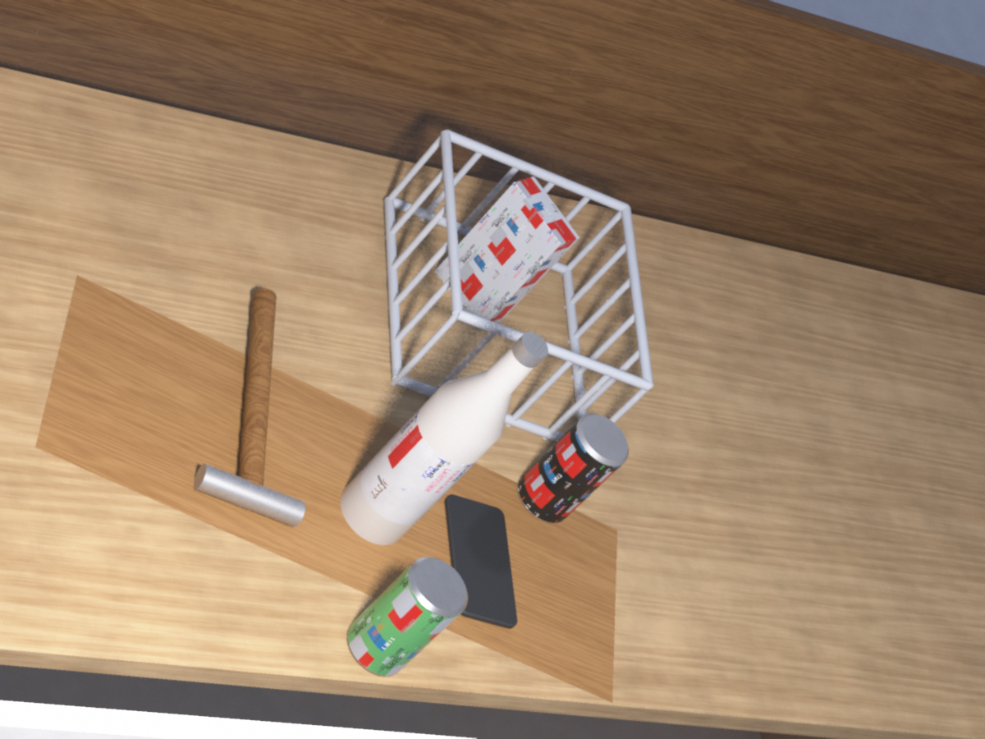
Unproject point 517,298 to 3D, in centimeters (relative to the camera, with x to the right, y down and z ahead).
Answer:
(2.8, -7.9, 286.5)

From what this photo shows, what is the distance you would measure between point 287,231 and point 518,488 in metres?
0.377

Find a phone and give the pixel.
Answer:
(482, 560)

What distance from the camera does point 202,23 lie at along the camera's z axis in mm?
2817

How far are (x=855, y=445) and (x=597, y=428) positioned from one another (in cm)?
57.0

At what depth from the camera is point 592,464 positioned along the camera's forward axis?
105.71 inches

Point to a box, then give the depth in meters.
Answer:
[510, 250], 2.827 meters

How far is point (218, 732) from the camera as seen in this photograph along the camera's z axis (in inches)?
75.84

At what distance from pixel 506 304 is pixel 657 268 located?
0.350 m

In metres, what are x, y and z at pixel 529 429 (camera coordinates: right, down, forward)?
(0.041, 0.065, 2.821)

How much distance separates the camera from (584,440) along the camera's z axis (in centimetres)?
268.2

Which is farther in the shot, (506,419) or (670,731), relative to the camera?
(670,731)

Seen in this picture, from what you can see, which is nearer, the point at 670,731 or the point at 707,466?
the point at 707,466

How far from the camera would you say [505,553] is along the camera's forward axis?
2.684 metres

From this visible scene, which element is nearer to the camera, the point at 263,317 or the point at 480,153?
the point at 263,317

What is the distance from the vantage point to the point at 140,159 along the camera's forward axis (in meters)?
2.738

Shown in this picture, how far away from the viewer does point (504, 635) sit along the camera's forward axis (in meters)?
2.625

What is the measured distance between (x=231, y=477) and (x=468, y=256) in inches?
19.19

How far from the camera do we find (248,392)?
2.599 m
